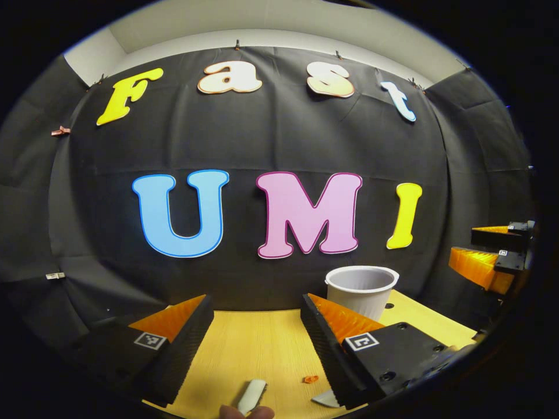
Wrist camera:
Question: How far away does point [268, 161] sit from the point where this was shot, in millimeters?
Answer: about 483 mm

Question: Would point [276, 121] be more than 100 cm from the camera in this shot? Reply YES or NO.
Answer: NO

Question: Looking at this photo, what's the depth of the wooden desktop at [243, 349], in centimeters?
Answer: about 39.2 cm

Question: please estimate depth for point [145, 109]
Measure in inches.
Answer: about 15.9 in

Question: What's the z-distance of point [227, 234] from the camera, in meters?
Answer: about 0.495 m

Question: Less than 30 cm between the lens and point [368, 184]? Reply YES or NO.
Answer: NO

